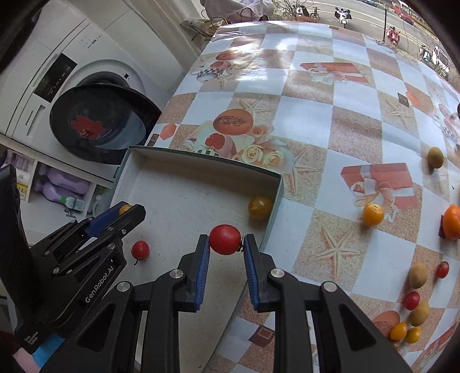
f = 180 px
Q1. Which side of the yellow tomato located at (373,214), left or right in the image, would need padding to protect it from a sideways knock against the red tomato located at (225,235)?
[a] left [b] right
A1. a

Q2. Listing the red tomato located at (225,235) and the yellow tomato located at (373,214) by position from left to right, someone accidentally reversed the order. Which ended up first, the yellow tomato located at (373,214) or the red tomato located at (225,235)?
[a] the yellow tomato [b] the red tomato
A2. a

